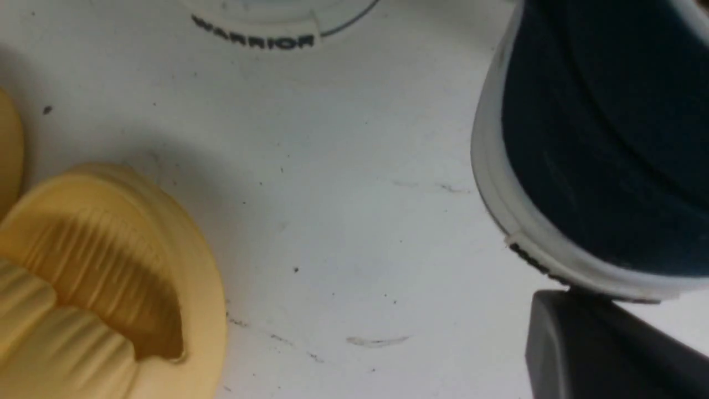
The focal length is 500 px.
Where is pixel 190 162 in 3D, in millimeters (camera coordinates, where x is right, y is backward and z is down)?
(-77, -222, -20)

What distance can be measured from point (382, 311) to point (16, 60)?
20.5 centimetres

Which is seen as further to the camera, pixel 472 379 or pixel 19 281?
pixel 472 379

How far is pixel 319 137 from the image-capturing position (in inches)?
8.65

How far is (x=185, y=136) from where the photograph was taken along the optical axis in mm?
224

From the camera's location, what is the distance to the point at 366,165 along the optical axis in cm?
21.7

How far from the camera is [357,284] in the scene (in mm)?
211

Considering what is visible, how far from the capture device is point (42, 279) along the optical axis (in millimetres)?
183

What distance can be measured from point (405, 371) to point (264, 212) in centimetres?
8.9

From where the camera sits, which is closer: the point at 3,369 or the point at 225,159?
the point at 3,369

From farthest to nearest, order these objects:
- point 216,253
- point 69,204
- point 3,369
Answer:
point 216,253, point 69,204, point 3,369

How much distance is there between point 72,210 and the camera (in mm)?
194

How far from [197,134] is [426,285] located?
12.0 centimetres

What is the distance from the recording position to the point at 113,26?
0.233 m

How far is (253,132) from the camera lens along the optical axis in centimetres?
22.2

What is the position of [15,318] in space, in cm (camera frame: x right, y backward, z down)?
(-11.8, -17.0, 3.7)

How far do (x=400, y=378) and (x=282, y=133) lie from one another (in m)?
0.115

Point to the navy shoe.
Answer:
(599, 138)
